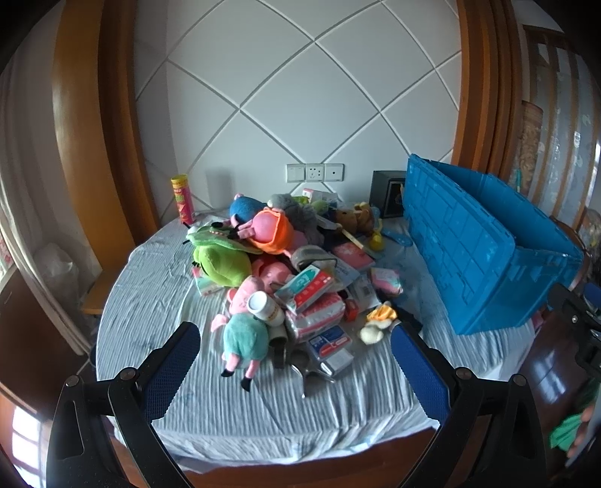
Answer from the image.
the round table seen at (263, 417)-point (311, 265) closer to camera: the round table seen at (263, 417)
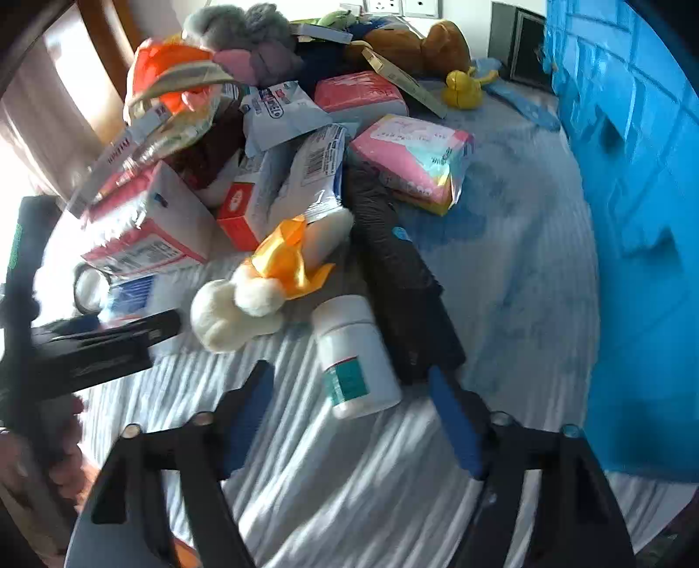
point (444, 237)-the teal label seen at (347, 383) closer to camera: the teal label seen at (347, 383)
